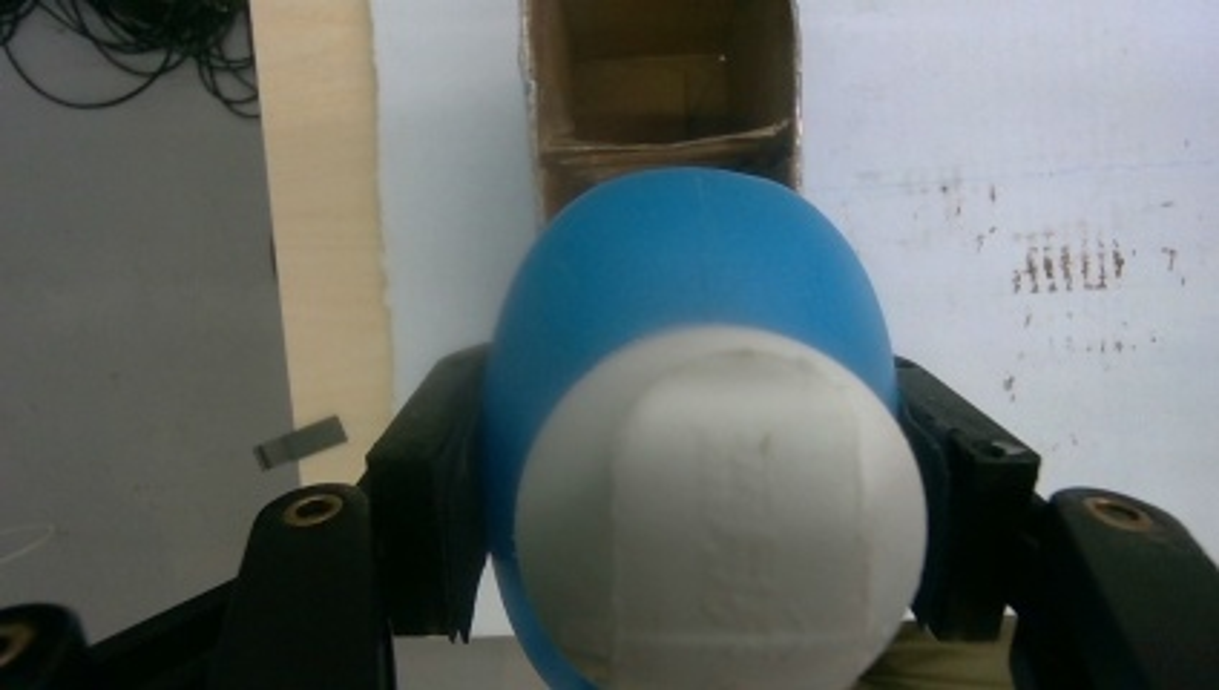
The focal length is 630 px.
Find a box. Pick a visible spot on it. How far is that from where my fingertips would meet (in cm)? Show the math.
Where the fingertips would meet: at (663, 387), depth ≈ 11.4 cm
Box: at (662, 79), depth ≈ 39.7 cm
Forward = object depth − fingertip depth = 39.7 − 11.4 = 28.3 cm
Right of the fingertips ≈ 2.4 cm
Down from the fingertips ≈ -17.7 cm
Total distance = √(forward² + right² + down²) = √(28.3² + 2.4² + (-17.7)²) = 33.5 cm
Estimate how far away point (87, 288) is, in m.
1.12
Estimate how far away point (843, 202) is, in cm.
40.9
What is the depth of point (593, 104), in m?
0.40
